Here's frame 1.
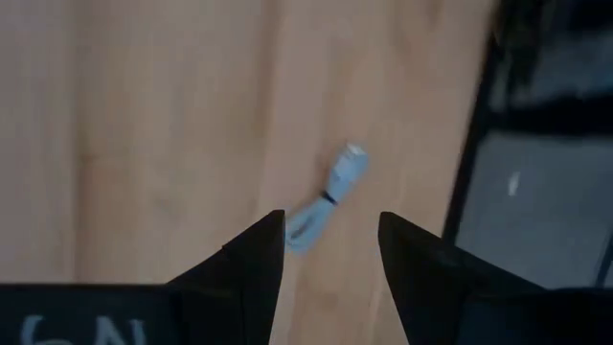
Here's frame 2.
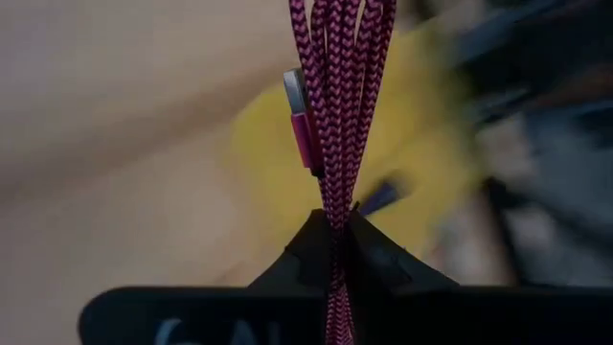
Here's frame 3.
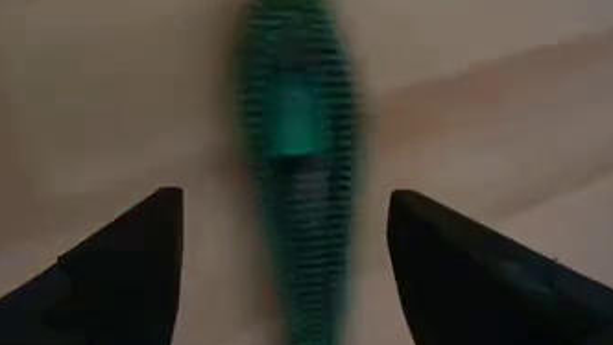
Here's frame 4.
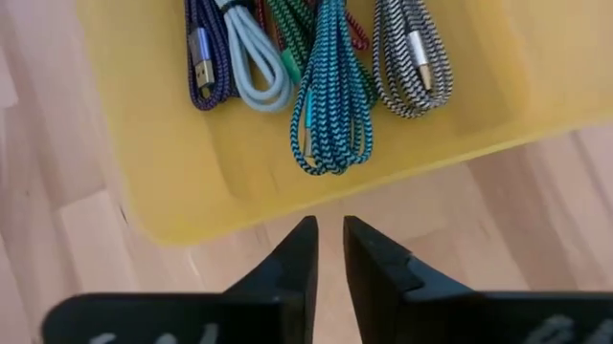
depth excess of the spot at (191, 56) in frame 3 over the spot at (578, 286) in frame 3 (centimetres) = 5
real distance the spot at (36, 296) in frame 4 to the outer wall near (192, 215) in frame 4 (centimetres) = 13
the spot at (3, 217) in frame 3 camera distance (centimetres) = 12
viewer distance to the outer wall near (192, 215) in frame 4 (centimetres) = 18
